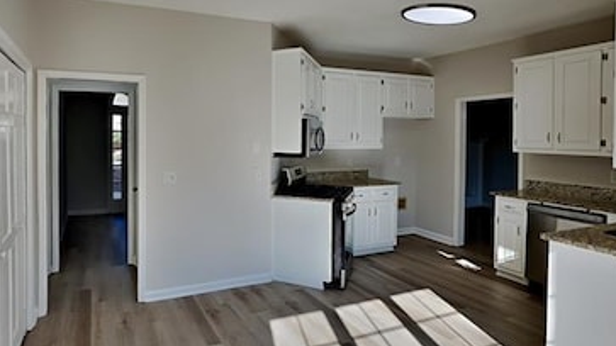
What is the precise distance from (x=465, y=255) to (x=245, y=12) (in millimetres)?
4043

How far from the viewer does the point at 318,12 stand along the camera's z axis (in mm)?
4021

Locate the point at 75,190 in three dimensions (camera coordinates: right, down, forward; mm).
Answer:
(-4511, 351, 7586)

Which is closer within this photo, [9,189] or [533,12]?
[9,189]

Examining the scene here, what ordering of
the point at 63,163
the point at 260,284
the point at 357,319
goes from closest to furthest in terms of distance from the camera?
1. the point at 357,319
2. the point at 260,284
3. the point at 63,163

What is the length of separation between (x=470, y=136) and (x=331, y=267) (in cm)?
588

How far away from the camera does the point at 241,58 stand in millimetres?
4076

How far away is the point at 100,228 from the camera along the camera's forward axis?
21.8ft

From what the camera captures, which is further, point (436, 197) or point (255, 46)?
point (436, 197)

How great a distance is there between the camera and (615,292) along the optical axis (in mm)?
2655

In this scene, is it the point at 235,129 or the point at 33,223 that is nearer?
the point at 33,223

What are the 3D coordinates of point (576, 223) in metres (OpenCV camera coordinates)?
(2.29, 0.44, 4.30)

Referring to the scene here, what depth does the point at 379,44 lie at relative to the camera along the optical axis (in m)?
5.54

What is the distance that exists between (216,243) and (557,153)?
140 inches

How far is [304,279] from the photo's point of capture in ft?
14.3

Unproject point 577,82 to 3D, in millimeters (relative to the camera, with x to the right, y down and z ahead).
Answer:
(2448, -856, 4532)

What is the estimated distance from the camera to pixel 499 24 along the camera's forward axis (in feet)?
15.5

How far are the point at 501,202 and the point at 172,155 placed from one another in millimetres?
3522

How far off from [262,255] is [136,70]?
7.13 feet

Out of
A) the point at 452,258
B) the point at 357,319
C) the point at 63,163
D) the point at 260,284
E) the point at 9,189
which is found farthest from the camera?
the point at 63,163

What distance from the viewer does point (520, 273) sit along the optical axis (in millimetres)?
4841

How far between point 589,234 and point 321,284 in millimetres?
2184

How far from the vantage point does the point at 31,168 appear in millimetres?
3043
